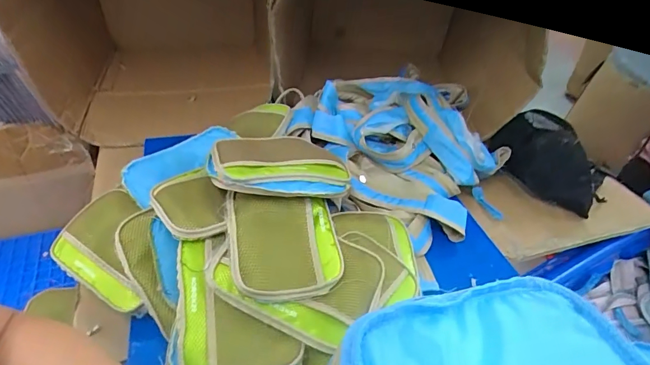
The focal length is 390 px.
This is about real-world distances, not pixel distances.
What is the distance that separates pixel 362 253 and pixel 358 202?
5.27 inches

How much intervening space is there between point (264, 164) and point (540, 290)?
0.365m

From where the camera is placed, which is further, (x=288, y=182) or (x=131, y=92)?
(x=131, y=92)

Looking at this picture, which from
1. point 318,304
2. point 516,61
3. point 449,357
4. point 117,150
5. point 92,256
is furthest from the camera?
point 516,61

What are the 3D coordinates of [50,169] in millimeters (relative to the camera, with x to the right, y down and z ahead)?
(-643, -29, 916)

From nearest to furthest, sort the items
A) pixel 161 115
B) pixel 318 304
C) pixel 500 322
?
pixel 500 322 < pixel 318 304 < pixel 161 115

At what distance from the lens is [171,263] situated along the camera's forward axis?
0.475 meters

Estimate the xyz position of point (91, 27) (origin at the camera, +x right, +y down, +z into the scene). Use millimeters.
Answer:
(-612, -407, 1026)

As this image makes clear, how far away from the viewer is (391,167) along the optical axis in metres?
0.709

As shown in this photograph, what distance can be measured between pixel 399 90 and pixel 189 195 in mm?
543

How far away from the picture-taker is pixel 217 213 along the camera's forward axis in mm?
501

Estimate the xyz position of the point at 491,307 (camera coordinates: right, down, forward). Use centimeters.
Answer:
(10.5, 7.9, 24.7)

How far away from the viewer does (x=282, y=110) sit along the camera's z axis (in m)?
0.718

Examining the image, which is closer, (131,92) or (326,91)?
(326,91)

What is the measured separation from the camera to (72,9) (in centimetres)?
100.8

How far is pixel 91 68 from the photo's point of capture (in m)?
0.916

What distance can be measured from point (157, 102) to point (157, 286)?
0.799m

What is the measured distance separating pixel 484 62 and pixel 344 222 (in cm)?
77.7

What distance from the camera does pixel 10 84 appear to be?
2.691 feet

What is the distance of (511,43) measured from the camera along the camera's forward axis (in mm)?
1035

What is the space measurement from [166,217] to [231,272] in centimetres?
11.2

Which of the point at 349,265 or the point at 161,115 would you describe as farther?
the point at 161,115

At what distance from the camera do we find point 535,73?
867 mm
